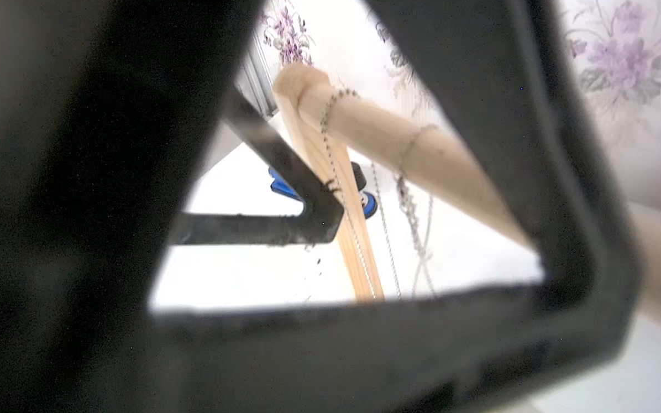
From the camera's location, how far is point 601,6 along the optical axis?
0.325 metres

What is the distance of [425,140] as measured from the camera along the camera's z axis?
0.366 feet

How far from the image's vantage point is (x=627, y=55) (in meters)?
0.335

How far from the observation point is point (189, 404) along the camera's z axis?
0.106 feet

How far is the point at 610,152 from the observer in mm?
391

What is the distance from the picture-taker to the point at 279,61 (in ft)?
2.086

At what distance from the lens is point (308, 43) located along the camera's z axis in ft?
1.873

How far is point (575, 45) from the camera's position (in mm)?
355
